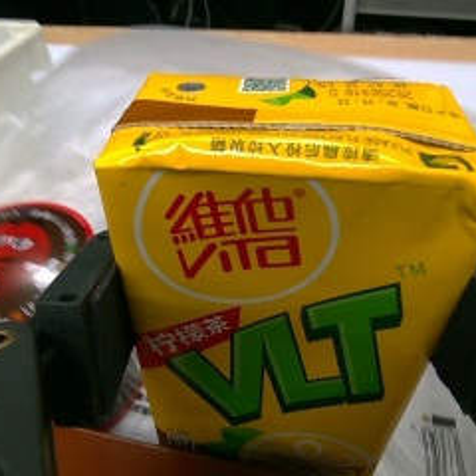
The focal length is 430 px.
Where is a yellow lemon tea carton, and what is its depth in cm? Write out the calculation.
Location: (290, 268)
Endpoints: (122, 269), (469, 281)
Span in pixels = sqrt((469 - 122)^2 + (281 - 269)^2) = 347 px
True span ≈ 5.7 cm
Distance = focal length * true span / span in pixels = 430 * 5.7 / 347 = 7.1 cm
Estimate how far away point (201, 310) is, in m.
0.076
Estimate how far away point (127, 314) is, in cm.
7.9
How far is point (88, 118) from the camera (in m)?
0.198
